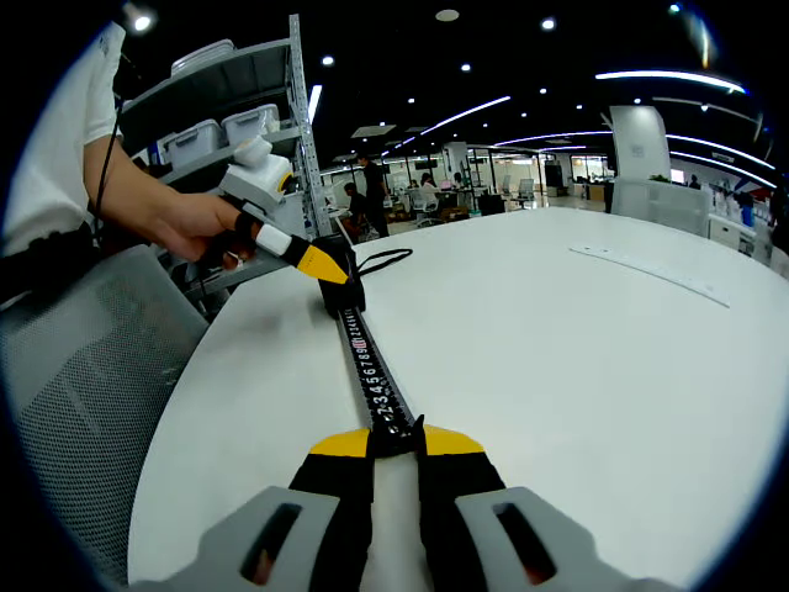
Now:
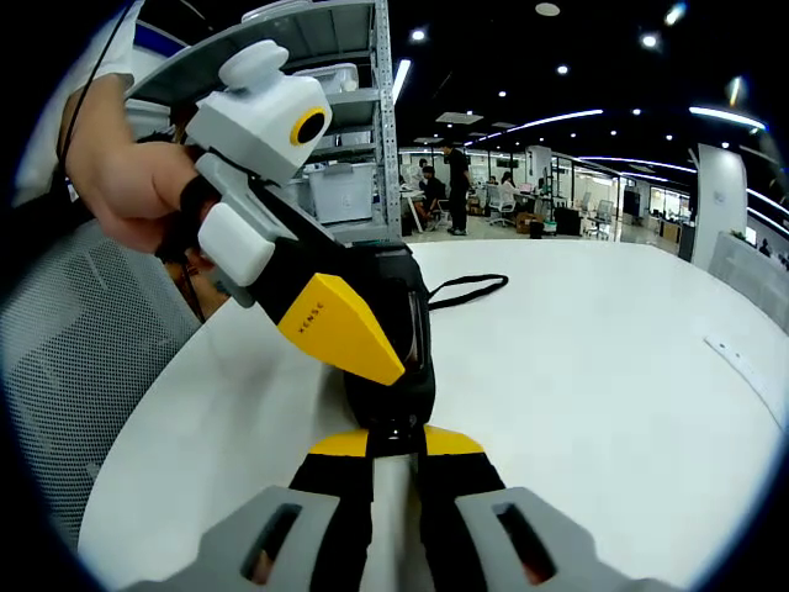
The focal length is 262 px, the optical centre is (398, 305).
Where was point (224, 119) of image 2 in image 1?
[250, 184]
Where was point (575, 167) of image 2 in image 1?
[492, 154]
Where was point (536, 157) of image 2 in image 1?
[453, 153]
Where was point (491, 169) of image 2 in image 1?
[410, 173]
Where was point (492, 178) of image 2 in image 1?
[413, 182]
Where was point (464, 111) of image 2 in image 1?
[376, 123]
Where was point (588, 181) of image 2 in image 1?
[508, 165]
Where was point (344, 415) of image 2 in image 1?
[325, 318]
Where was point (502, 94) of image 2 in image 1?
[411, 100]
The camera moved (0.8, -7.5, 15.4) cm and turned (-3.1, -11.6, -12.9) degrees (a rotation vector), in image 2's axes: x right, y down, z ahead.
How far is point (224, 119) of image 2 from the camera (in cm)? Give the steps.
Match in image 1: (250, 184)
Lens distortion: too large to triangulate
Estimated depth ≈ 8.0 cm
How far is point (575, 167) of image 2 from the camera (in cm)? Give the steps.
Match in image 1: (492, 154)
Lens distortion: too large to triangulate
Estimated depth ≈ 435.3 cm
